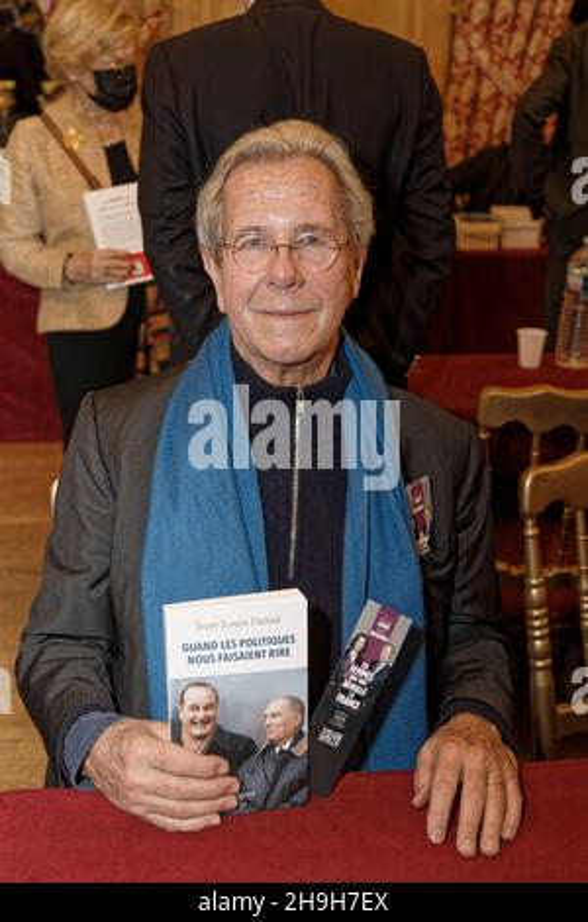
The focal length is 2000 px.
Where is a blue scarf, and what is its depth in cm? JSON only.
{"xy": [236, 550], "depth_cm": 223.8}
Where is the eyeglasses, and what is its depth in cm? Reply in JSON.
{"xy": [300, 252], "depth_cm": 229.1}
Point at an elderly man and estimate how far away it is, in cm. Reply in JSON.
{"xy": [271, 516], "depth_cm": 230.8}
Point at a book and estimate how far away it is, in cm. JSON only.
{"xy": [244, 689], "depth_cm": 188.6}
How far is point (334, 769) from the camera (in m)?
2.02
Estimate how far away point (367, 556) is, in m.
2.29
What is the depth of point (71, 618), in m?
2.27
